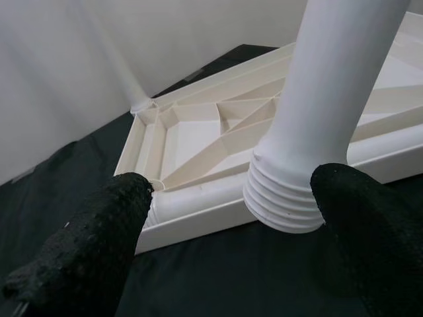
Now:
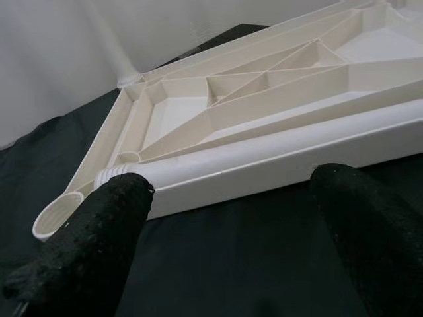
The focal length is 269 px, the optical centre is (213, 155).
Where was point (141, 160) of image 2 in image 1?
[165, 187]
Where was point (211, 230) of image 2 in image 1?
[234, 251]
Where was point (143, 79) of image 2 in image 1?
[154, 105]
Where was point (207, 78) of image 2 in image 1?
[217, 104]
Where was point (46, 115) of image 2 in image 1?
[62, 140]
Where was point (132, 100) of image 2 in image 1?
[145, 125]
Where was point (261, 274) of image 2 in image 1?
[284, 291]
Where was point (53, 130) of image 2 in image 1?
[71, 156]
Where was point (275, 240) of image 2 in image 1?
[294, 260]
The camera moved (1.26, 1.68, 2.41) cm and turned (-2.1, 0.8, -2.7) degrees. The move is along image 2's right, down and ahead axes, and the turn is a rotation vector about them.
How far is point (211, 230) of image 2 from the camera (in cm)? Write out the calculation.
Same point in image 1: (234, 251)
Lens distortion: small
With the camera's turn undone = (234, 251) rotated by (2.1, -0.8, 2.7) degrees = (226, 241)
Shift in x = 226 - 211 = 15 px
Pixels from centre = 226 - 213 = 13 px
Depth = (focal length · move right - pixels from centre · move ahead) / shift = (269 · 1.26 - 13 · 2.41) / 15 = (338.94 - 31.33) / 15 = 307.61 / 15 = 20.5 cm
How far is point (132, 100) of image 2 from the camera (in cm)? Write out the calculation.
Same point in image 1: (145, 125)
Lens distortion: small
With the camera's turn undone = (145, 125) rotated by (2.1, -0.8, 2.7) degrees = (142, 112)
Shift in y = 112 - 100 = 12 px
Pixels from centre = 112 - 155 = -43 px
Depth = (focal length · move down - pixels from centre · move ahead) / shift = (269 · 1.68 - (-43) · 2.41) / 12 = (451.92 - (-103.63)) / 12 = 555.55 / 12 = 46.3 cm
